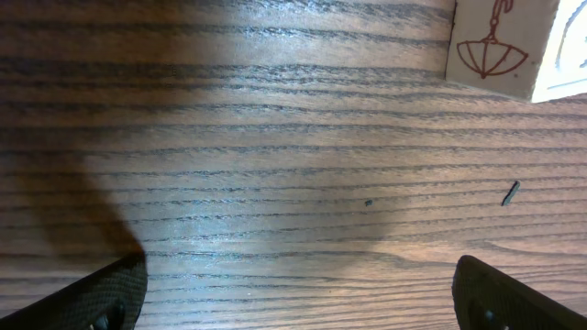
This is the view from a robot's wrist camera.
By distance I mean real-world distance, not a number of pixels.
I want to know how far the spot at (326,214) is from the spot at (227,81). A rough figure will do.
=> 6 cm
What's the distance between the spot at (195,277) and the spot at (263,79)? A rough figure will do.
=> 7 cm
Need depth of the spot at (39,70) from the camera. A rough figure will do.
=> 7 cm
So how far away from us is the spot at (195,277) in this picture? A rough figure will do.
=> 11 cm
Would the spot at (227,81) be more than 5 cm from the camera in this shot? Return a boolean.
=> True
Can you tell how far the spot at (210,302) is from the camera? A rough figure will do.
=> 11 cm
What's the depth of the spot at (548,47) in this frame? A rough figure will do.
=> 7 cm
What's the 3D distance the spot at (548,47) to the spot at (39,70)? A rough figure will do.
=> 12 cm
